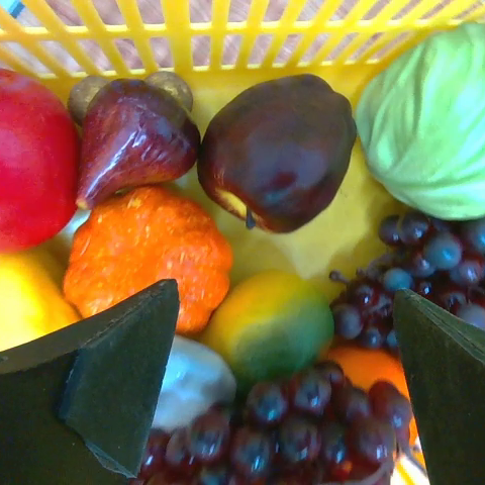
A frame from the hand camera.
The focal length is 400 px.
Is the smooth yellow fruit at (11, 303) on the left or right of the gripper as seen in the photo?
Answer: Left
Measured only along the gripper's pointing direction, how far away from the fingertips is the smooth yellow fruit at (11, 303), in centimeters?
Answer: 0.5 cm
